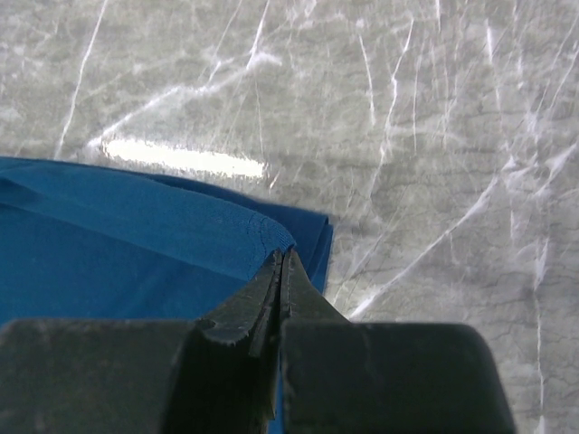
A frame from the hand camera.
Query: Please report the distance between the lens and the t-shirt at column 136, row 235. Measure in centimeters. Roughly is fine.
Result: 25 cm
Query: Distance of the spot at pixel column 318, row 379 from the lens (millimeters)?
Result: 31 mm
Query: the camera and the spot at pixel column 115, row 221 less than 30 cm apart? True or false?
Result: true
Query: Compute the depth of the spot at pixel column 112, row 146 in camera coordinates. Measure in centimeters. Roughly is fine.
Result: 26 cm
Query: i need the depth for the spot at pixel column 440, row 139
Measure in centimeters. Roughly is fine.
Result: 22 cm
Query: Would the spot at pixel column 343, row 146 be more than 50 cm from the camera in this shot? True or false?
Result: false
